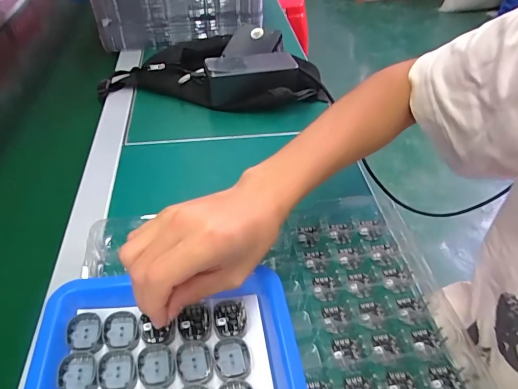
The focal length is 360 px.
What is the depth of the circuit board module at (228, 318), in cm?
26.9
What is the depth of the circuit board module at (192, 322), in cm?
26.8
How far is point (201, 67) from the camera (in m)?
0.537
